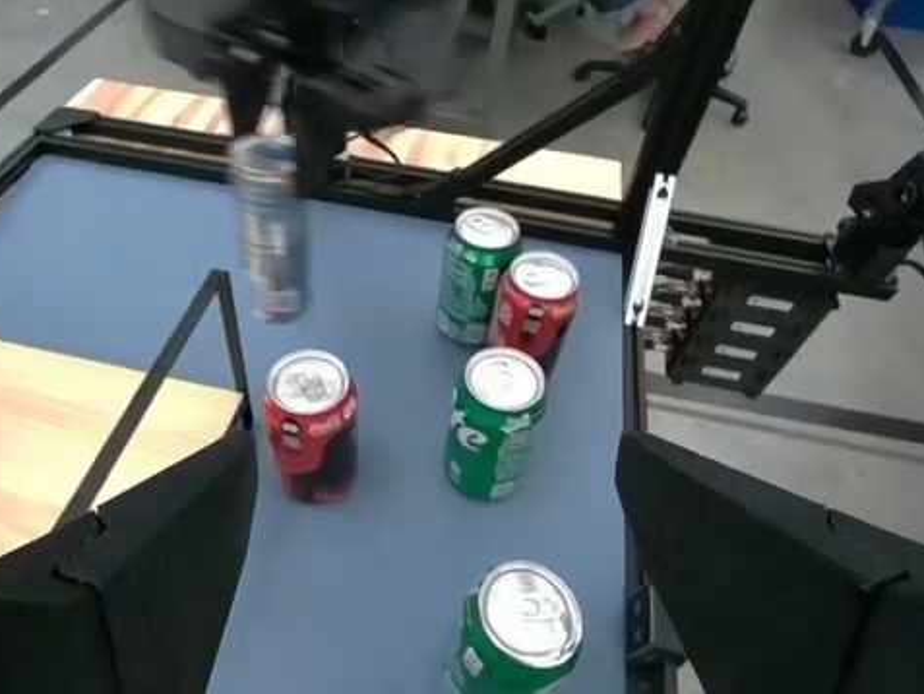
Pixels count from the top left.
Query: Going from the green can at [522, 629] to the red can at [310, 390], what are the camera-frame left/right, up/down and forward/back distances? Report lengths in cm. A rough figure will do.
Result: Left 12 cm, then up 12 cm, then forward 9 cm
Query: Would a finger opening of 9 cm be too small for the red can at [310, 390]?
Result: No
